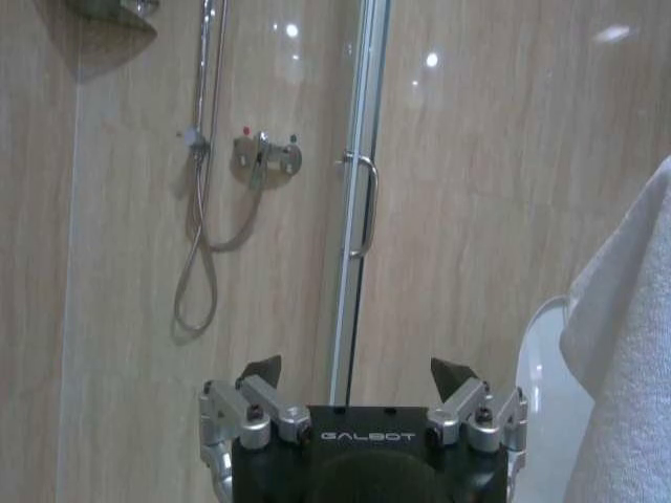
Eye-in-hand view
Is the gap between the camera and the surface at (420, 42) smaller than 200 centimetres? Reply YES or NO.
YES.

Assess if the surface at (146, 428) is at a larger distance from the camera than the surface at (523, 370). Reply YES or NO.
YES.

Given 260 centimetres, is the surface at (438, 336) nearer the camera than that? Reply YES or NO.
YES.

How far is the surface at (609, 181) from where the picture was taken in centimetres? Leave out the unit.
119.9

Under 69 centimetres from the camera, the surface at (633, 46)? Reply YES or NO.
NO.

